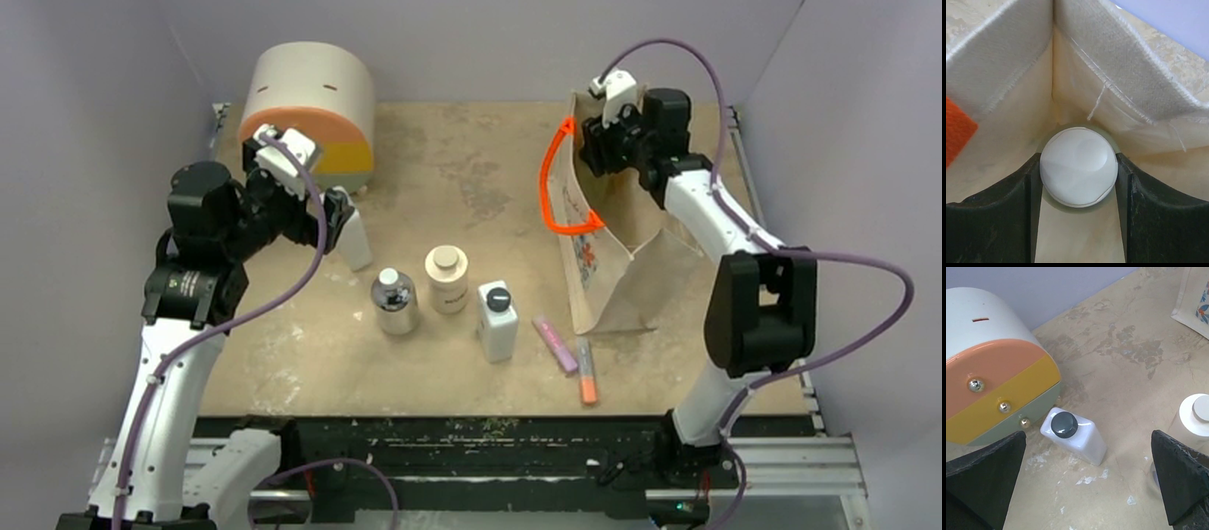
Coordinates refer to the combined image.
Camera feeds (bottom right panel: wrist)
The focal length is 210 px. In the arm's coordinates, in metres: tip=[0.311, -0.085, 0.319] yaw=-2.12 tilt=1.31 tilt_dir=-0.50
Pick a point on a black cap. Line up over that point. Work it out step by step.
Black cap: at (1064, 424)
Where the gripper would land: (1118, 484)
Gap right in the image ≈ -0.058 m
Gap up in the image ≈ 0.058 m
Image right, in the arm's axes = (cos(yaw), sin(yaw)) = (cos(-2.12), sin(-2.12)) = (-0.522, -0.853)
Image up, in the arm's axes = (-sin(yaw), cos(yaw)) = (0.853, -0.522)
Move = gap right × image right + gap up × image up = -0.058 × (-0.522, -0.853) + 0.058 × (0.853, -0.522) = (0.080, 0.019) m
New position = tip + move = (0.311, -0.085) + (0.080, 0.019) = (0.391, -0.066) m
Distance to move = √(0.080² + 0.019²) = 0.082 m
Lined up before moving (within 0.02 m)? 0.082 ≥ 0.02, so no
